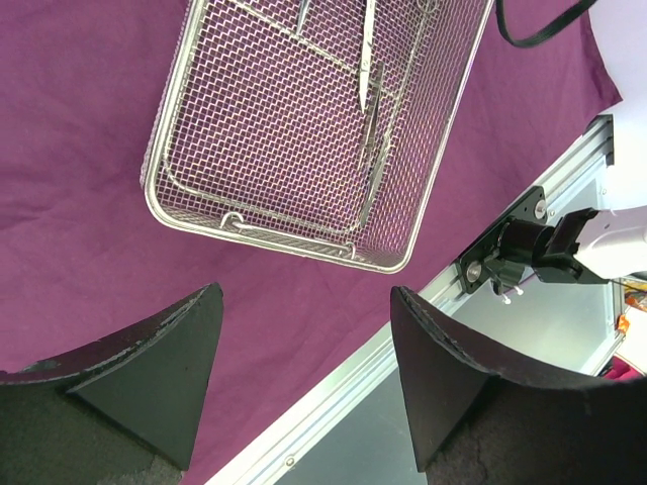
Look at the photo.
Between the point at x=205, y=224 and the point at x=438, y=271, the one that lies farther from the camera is the point at x=438, y=271.
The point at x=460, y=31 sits 15.6 inches from the camera.
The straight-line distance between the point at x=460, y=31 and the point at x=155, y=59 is 11.5 inches.
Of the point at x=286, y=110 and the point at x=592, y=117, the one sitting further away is the point at x=592, y=117.
